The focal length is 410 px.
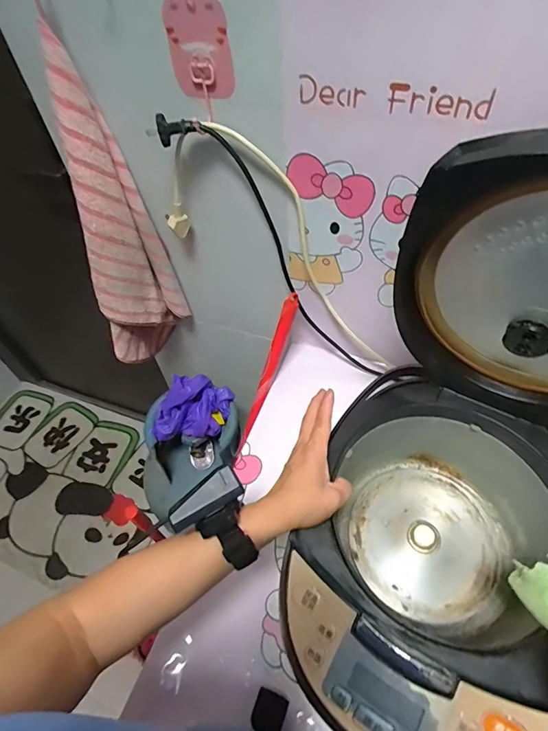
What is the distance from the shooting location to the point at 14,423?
4.948ft

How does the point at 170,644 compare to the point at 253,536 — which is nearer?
the point at 253,536

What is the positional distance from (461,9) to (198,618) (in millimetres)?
665

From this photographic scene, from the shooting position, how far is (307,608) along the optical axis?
1.103 ft

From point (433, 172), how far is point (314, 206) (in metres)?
0.244

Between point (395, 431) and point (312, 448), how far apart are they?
0.471 feet

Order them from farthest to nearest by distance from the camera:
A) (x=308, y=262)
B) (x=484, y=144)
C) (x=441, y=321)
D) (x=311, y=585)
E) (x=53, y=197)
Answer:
(x=53, y=197) > (x=308, y=262) > (x=441, y=321) > (x=311, y=585) > (x=484, y=144)

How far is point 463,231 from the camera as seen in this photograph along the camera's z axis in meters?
0.348

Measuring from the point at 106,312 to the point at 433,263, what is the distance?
487 mm

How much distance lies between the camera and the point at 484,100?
0.380 meters

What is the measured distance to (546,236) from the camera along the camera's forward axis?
31.6cm

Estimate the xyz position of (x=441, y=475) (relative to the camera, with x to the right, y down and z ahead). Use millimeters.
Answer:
(219, 144, 530)

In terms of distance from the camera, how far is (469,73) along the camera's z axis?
1.217 ft

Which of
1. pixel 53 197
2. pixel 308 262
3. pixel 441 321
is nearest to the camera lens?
pixel 441 321

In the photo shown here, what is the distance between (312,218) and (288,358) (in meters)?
0.258

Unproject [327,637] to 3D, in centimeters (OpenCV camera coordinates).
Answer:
(4.3, 21.6, 32.2)

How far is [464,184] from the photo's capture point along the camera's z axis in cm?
30.2

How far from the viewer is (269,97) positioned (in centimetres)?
44.9

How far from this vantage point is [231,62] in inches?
17.54

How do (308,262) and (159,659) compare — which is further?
(308,262)

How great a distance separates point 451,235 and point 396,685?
359mm

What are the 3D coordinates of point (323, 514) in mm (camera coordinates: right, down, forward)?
(46, 139, 381)
